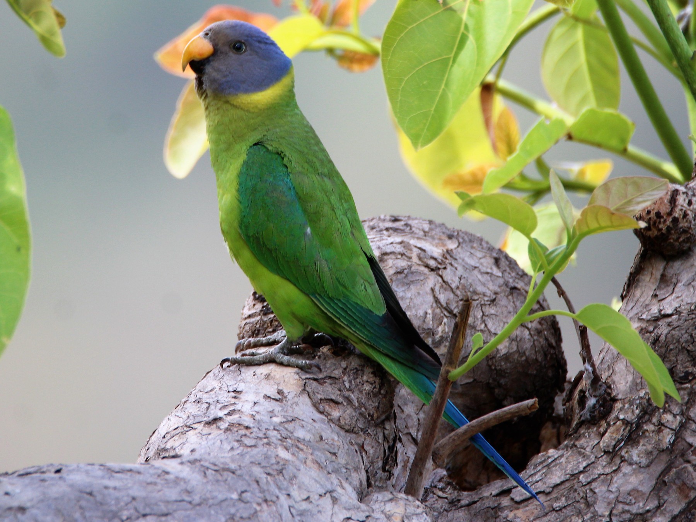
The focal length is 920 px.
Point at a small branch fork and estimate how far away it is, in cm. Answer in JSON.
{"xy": [440, 409], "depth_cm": 38.3}
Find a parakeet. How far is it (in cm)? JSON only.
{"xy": [300, 219], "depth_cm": 48.4}
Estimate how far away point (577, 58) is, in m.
0.553
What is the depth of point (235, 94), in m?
0.531
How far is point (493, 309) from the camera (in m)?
0.497
